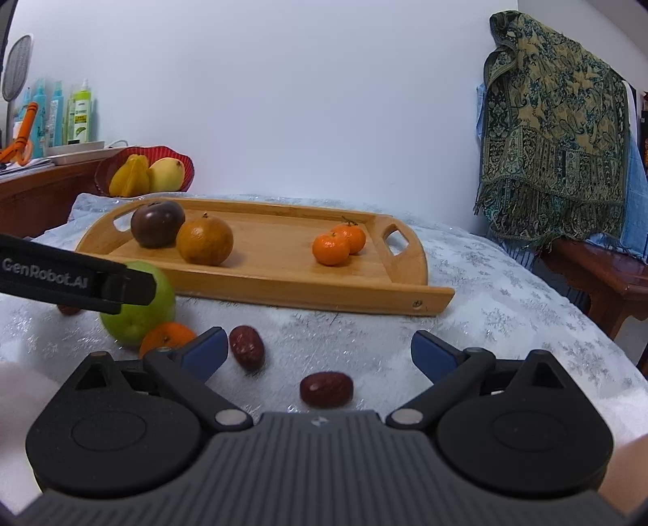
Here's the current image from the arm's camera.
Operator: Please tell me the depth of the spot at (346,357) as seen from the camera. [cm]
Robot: 19.7 cm from the camera.
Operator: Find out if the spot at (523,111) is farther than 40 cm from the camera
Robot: yes
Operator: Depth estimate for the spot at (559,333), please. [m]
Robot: Roughly 0.240 m from the viewpoint.
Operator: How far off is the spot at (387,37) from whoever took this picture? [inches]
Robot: The depth is 23.9 in.
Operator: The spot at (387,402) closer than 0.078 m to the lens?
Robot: no
